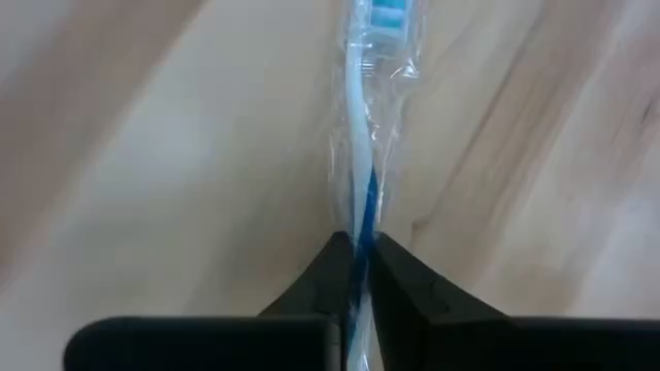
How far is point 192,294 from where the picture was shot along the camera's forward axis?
0.292ft

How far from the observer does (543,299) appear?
116 mm

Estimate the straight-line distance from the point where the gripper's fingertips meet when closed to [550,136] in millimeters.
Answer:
72

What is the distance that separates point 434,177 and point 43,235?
0.344ft

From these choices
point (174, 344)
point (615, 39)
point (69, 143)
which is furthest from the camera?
point (615, 39)

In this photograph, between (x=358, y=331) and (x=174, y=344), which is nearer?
(x=174, y=344)

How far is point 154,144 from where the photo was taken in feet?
0.275

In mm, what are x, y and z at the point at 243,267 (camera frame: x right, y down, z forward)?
(-24, 22, 92)

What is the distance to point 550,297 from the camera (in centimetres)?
11.6

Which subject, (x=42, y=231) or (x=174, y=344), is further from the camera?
(x=42, y=231)

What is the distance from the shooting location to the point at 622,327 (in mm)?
35

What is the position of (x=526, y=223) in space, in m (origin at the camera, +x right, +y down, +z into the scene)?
(0.065, 0.012, 0.111)

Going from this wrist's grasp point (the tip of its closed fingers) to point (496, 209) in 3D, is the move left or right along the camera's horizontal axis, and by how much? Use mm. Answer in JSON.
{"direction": "right", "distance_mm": 43}

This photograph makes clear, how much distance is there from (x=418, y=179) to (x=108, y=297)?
0.090 metres

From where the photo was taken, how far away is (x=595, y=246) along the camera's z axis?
0.390ft

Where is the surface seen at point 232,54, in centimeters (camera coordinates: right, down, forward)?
(-2.6, -3.5, 8.6)

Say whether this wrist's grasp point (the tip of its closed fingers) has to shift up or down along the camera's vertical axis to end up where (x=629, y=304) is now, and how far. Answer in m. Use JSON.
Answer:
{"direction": "down", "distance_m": 0.025}

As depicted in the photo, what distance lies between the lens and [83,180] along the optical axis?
0.266ft

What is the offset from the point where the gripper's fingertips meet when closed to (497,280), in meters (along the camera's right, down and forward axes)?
(0.045, 0.012, 0.001)

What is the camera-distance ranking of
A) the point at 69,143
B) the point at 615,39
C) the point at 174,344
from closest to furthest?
the point at 174,344
the point at 69,143
the point at 615,39

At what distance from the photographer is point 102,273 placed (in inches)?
3.30

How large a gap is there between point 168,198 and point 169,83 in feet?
0.095

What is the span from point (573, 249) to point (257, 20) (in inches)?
5.02

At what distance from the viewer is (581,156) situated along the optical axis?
4.49 inches

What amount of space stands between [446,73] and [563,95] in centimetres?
4.4
